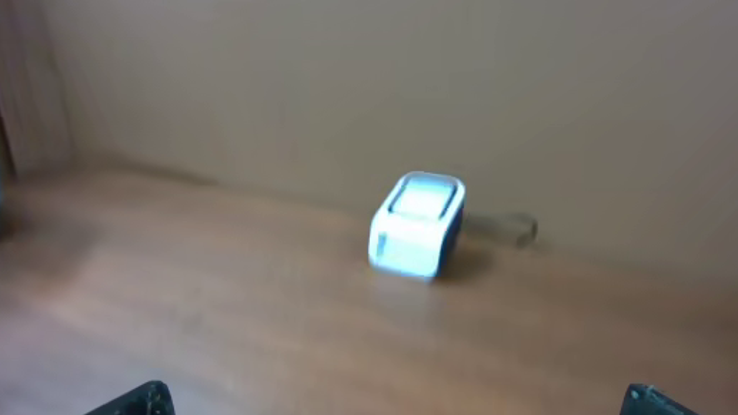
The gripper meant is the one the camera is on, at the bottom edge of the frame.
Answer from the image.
Query: Do you know how far the fingertips are from the scanner @ (416, 227)? Tell me briefly.
Result: Estimated at 44.0 cm.
